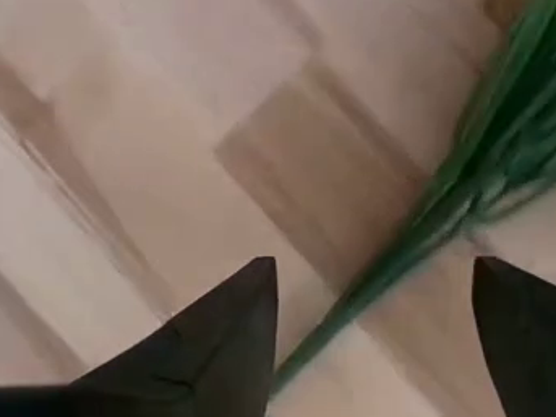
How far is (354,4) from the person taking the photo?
0.396ft

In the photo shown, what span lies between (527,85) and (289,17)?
58 mm

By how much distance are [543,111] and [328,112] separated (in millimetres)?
51

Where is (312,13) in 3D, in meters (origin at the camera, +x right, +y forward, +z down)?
(0.008, 0.125, -0.047)

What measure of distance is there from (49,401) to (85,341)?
0.158 m

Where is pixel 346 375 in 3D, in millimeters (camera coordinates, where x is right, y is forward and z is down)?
(20, 155, 49)

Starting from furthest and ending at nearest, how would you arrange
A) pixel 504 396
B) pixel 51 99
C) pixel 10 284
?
1. pixel 10 284
2. pixel 51 99
3. pixel 504 396

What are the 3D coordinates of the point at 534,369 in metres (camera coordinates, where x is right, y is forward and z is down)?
(0.040, 0.078, 0.025)

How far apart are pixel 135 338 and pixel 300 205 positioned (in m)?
0.074

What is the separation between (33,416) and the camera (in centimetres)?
3.6

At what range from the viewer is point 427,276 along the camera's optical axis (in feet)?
0.447

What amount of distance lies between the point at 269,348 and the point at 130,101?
3.41 inches

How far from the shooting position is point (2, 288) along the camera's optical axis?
0.187m

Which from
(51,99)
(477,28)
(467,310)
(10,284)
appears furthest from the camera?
(10,284)

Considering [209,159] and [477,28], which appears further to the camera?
[209,159]

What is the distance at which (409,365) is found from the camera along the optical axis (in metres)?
0.147

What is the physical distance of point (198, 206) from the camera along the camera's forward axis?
152mm

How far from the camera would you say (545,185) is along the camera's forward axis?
0.118 metres

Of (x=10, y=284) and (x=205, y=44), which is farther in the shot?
(x=10, y=284)

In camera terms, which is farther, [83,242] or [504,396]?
[83,242]

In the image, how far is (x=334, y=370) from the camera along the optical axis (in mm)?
155

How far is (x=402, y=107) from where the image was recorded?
0.125 m

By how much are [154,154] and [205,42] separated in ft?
0.116
